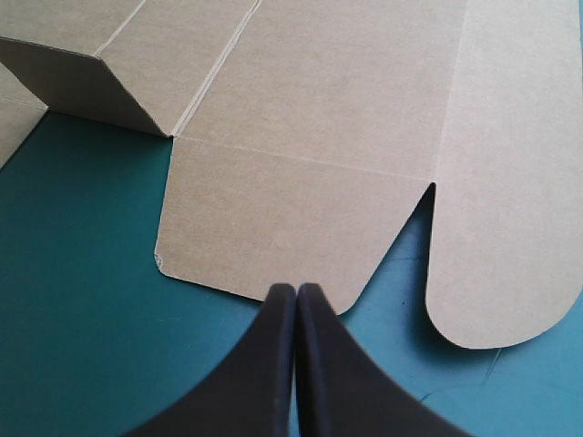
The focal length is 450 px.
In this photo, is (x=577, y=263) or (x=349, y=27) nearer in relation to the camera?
(x=577, y=263)

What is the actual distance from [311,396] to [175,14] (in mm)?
380

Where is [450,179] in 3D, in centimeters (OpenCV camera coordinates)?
(10.4, -1.1, 29.3)

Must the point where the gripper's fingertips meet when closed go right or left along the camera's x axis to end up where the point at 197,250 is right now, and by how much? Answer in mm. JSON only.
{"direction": "left", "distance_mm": 56}

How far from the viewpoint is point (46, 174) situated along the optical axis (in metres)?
0.300

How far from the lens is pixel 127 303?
0.252 m

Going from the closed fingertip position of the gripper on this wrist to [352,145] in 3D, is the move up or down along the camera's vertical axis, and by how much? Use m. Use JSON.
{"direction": "up", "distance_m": 0.068}

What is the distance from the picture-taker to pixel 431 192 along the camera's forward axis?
29.1 centimetres

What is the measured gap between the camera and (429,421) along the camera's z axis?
2.50 inches

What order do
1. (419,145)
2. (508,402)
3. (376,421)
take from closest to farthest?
1. (376,421)
2. (508,402)
3. (419,145)

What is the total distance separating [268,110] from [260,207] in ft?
0.271

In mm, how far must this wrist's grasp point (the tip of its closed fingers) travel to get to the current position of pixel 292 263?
139

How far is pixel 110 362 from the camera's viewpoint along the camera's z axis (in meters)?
0.235

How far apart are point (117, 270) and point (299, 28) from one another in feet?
0.794

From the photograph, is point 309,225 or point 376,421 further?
point 309,225

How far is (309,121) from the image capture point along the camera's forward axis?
0.322 metres

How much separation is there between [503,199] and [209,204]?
7.27 inches

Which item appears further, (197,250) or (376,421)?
(197,250)

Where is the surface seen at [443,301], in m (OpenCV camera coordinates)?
(0.084, 0.058, 0.249)

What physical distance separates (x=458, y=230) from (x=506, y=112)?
112mm

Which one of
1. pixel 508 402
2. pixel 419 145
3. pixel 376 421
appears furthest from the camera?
pixel 419 145

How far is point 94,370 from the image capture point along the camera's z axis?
0.764 ft

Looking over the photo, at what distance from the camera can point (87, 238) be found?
0.273 meters

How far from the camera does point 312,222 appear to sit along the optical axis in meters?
0.277

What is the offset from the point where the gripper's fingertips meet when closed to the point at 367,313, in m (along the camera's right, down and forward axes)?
(0.041, 0.032, 0.126)

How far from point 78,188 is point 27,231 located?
0.039 meters

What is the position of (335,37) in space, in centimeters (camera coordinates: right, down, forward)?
(3.7, -13.1, 37.1)
